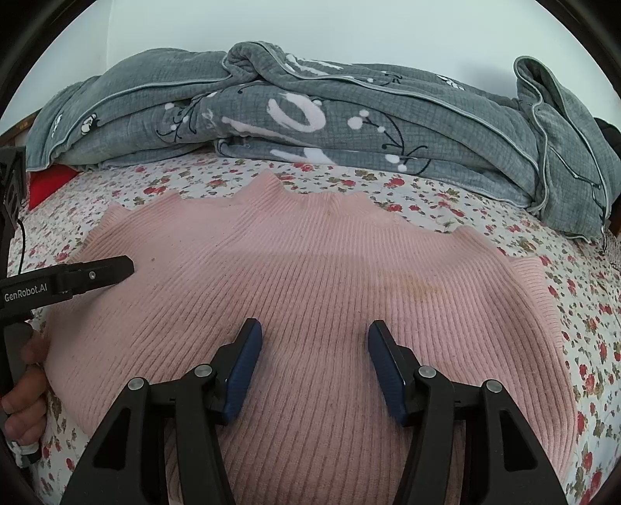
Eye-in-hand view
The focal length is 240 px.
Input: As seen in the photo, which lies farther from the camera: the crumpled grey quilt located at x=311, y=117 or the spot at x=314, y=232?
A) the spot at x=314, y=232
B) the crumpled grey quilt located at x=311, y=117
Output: B) the crumpled grey quilt located at x=311, y=117
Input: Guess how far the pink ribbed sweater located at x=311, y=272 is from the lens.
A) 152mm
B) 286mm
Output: A) 152mm
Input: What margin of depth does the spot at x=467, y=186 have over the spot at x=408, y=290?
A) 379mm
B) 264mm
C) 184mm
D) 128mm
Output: C) 184mm
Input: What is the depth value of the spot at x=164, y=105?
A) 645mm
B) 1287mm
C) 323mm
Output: C) 323mm
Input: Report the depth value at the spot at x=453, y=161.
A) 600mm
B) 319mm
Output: B) 319mm
